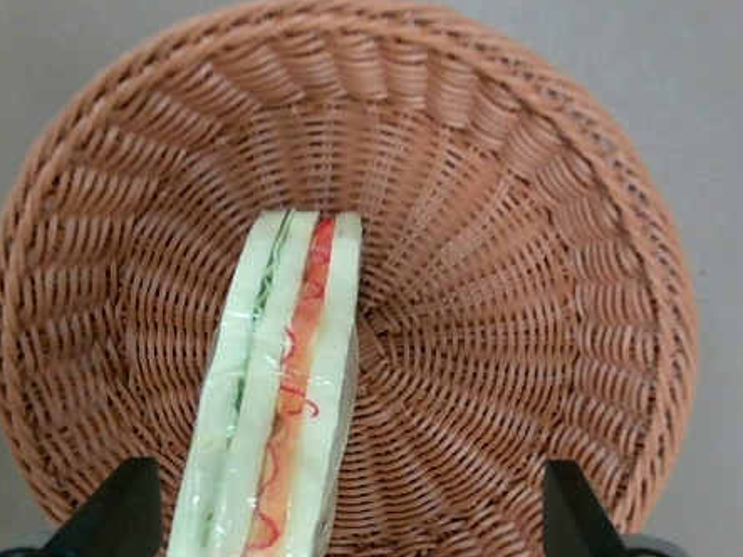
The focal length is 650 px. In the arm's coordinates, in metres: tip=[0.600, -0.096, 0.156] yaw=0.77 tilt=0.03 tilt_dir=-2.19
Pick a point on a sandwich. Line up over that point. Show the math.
Sandwich: pixel (272, 411)
Going straight down, the gripper lands at: (386, 320)
Error right in the image ~ -0.037 m
Error up in the image ~ -0.013 m
Image right, in the arm's axes = (cos(yaw), sin(yaw)) = (cos(0.77), sin(0.77)) = (0.718, 0.696)
Image up, in the arm's axes = (-sin(yaw), cos(yaw)) = (-0.696, 0.718)
Move = error right * image right + error up * image up = -0.037 * (0.718, 0.696) + (-0.013) * (-0.696, 0.718) = (-0.018, -0.035) m
Goal = tip + move = (0.600, -0.096) + (-0.018, -0.035) = (0.582, -0.131) m
Distance to move = sqrt((-0.018)**2 + (-0.035)**2) = 0.039 m
Lined up to begin with (within 0.02 m)? 0.039 >= 0.02, so no
